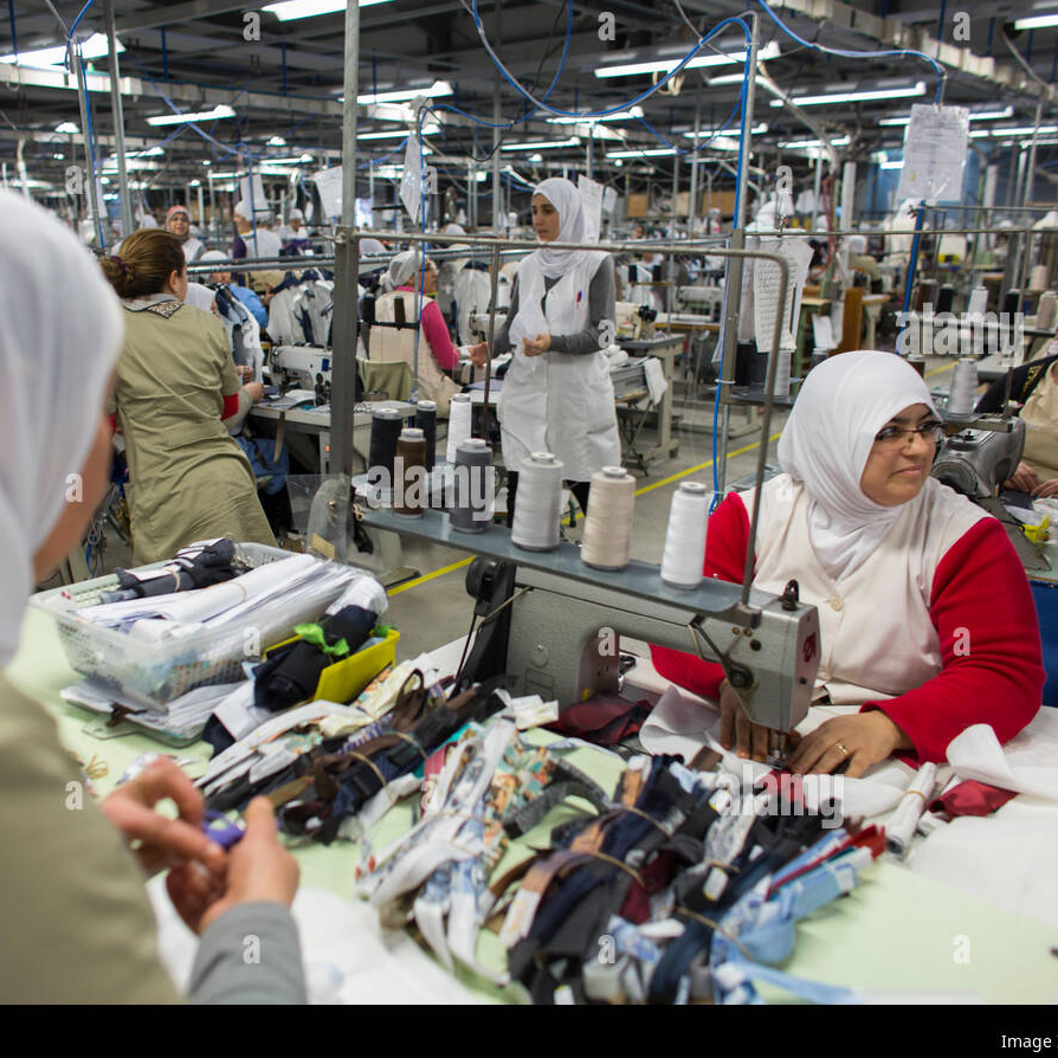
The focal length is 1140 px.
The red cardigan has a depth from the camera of 1.63 metres.
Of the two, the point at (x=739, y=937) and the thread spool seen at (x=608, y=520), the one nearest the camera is the point at (x=739, y=937).
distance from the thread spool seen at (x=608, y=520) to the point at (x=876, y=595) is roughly 0.53 metres
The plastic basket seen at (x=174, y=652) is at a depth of 1.50 metres.
